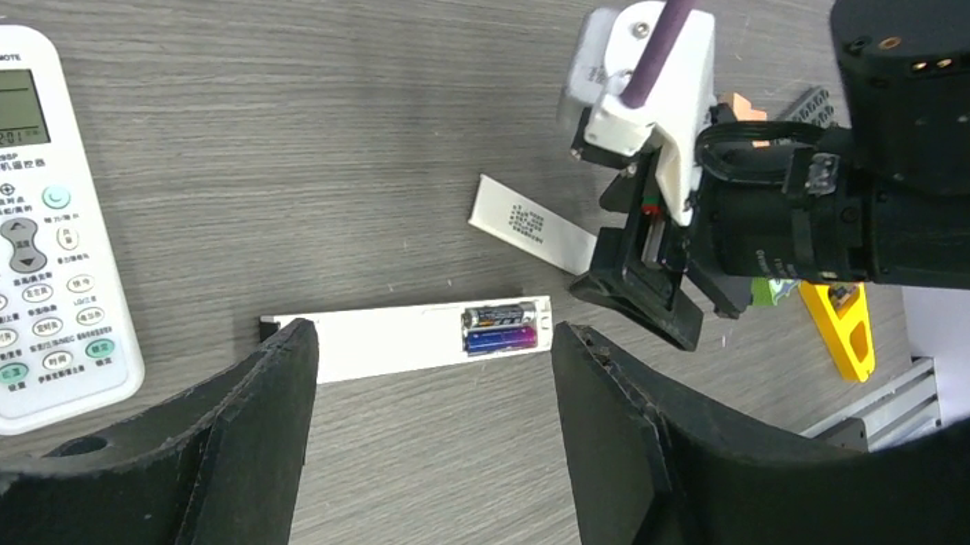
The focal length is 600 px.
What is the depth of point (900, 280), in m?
0.214
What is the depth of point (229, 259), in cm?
24.9
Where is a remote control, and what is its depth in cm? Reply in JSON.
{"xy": [4, 222], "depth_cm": 18.8}
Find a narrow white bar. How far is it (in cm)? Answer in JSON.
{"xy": [383, 342], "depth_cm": 26.2}
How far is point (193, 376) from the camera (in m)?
0.238
